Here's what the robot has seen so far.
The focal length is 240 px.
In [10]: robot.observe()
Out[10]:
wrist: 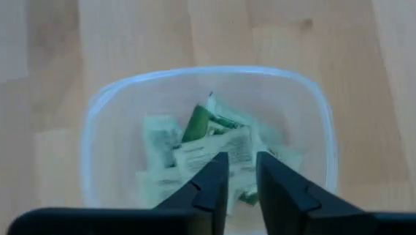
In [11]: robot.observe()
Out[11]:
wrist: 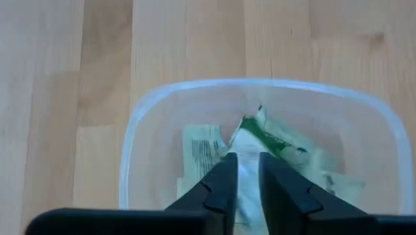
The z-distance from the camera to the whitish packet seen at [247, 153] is 5.9 inches.
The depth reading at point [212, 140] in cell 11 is 6.4 inches.
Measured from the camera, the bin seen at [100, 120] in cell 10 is 7.8 inches away.
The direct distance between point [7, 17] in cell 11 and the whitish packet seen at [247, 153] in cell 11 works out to 10.4 inches.
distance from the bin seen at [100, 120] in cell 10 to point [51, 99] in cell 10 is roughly 2.0 inches
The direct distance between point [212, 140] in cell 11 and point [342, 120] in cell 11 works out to 3.5 inches.
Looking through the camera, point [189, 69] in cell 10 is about 7.6 inches away.
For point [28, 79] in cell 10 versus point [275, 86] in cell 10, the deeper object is point [28, 79] in cell 10.
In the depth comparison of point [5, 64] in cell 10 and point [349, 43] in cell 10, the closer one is point [349, 43] in cell 10.
